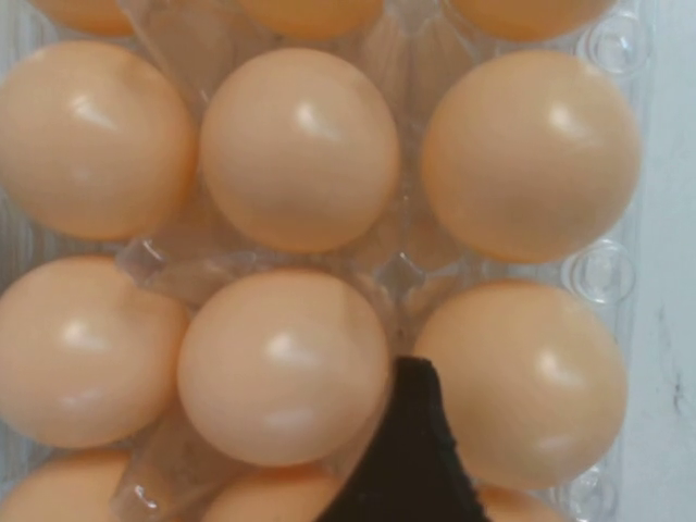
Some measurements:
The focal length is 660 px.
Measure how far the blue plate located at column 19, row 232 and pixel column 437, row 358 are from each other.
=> I can't answer that: there isn't a blue plate in the photo.
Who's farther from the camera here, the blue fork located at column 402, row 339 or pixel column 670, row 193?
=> I can't see the blue fork here.
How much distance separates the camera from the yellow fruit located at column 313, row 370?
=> I can't answer that: there isn't a yellow fruit in the photo.
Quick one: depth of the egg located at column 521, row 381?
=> Its depth is about 12.3cm.
